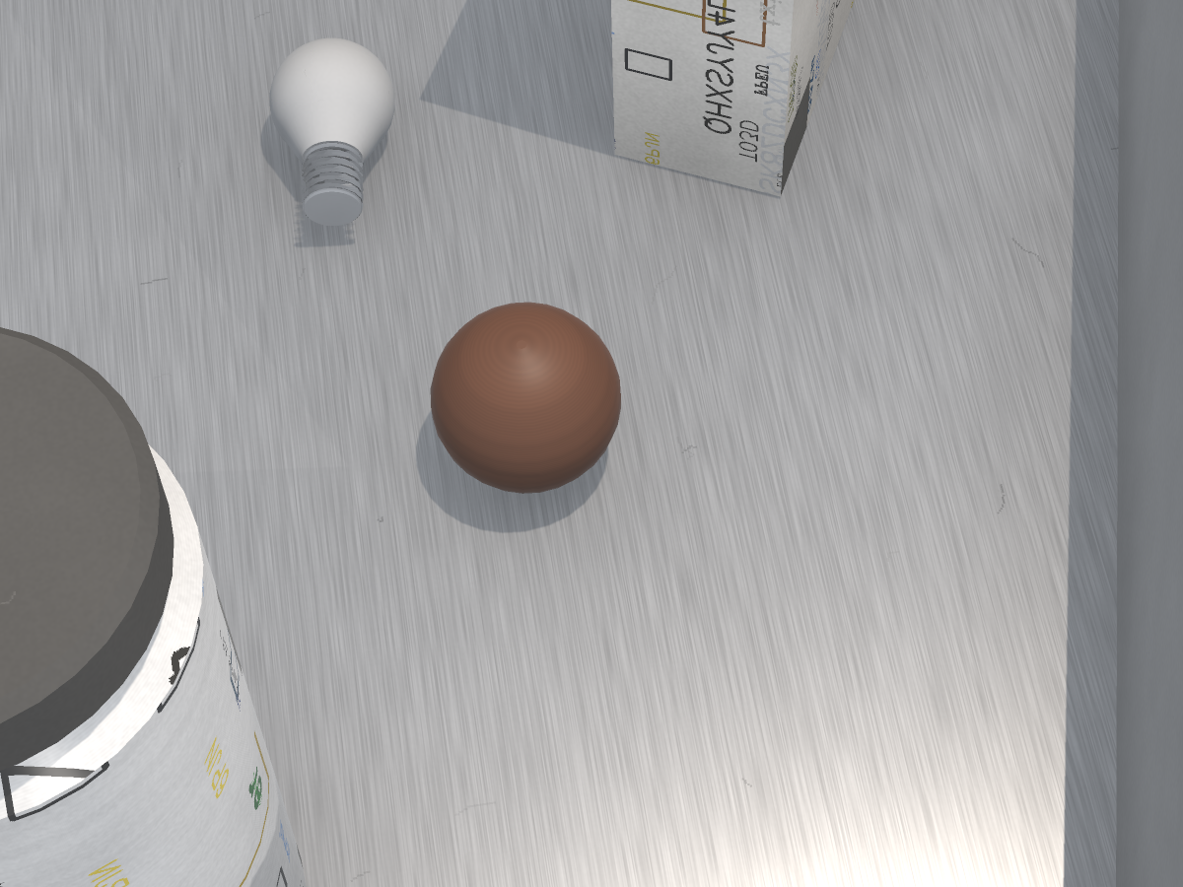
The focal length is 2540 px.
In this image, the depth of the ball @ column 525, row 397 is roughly 443 millimeters.
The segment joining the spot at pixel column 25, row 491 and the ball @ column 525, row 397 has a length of 145 millimeters.
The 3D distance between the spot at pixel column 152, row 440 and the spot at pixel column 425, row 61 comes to 104 millimeters.
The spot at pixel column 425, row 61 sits 525 millimeters from the camera.
